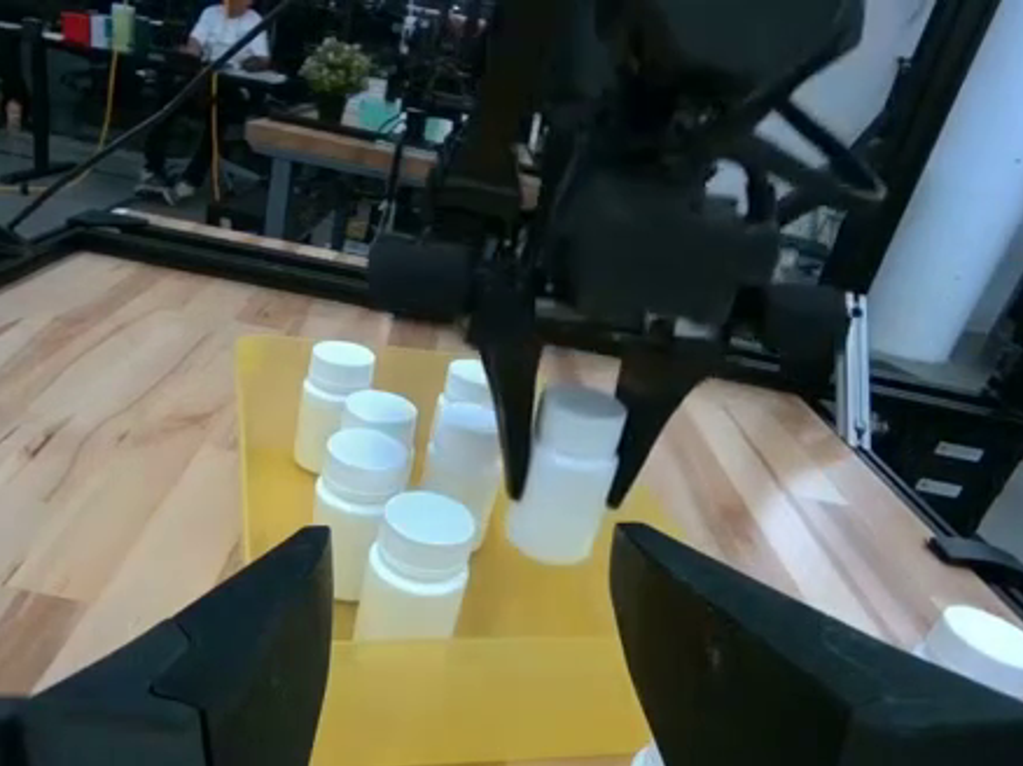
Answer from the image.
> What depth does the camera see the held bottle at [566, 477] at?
Approximately 312 millimetres.
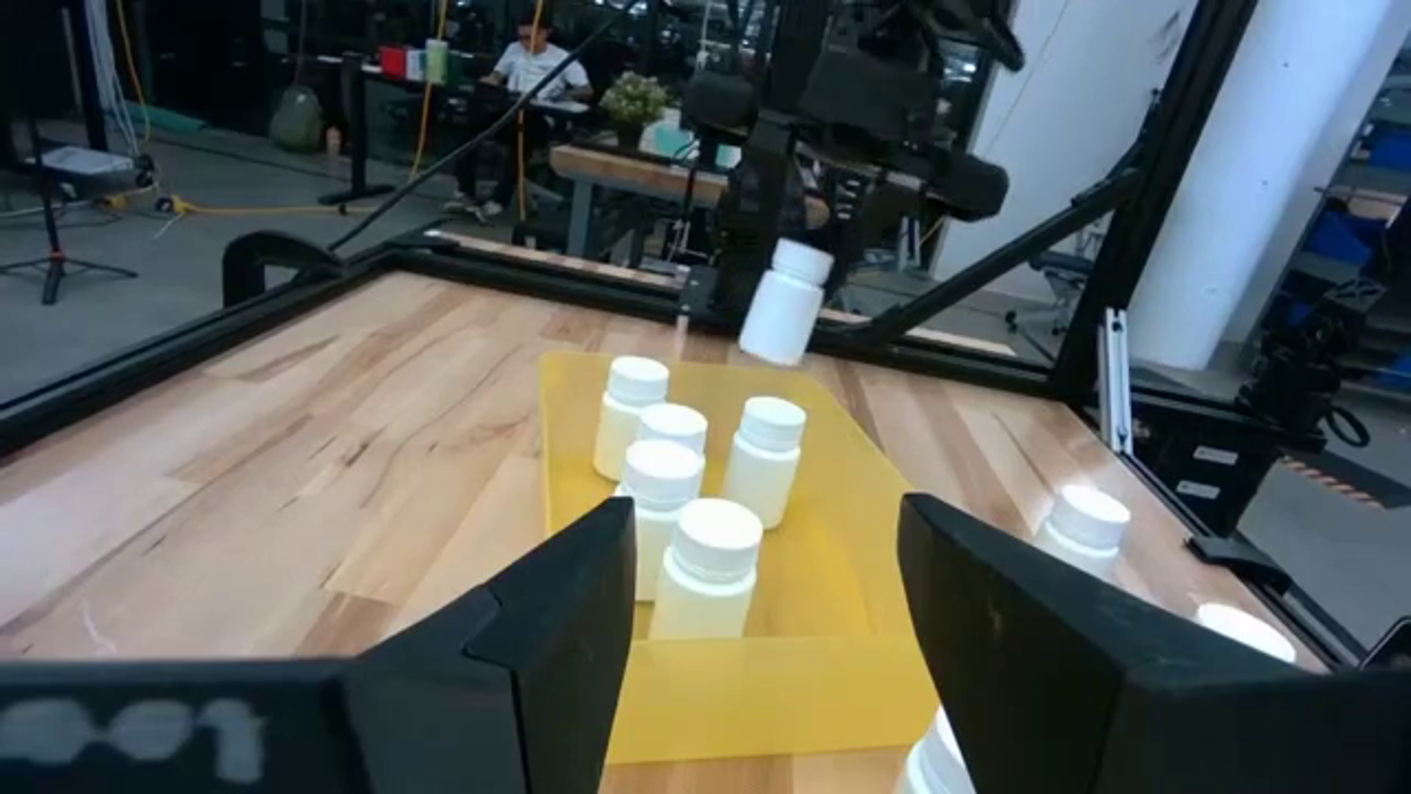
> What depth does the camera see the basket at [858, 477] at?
Approximately 410 millimetres.
